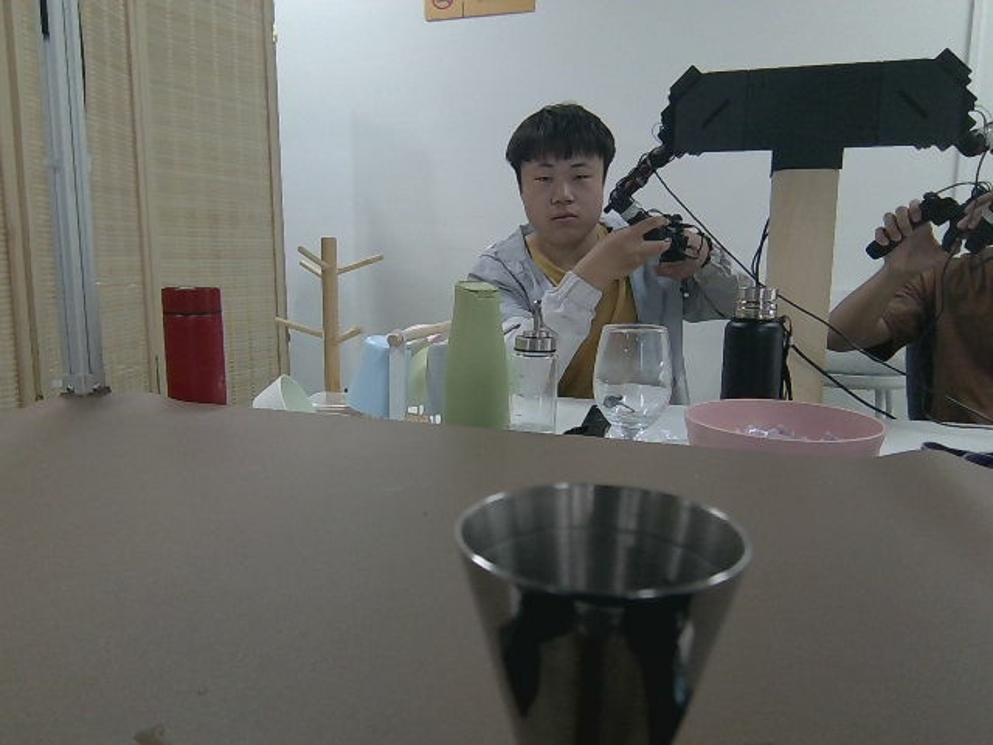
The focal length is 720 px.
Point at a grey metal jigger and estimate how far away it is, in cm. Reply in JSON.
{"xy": [581, 668], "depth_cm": 10.1}
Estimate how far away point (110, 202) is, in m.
1.501
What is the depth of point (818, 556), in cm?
39.1
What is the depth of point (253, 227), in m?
1.873
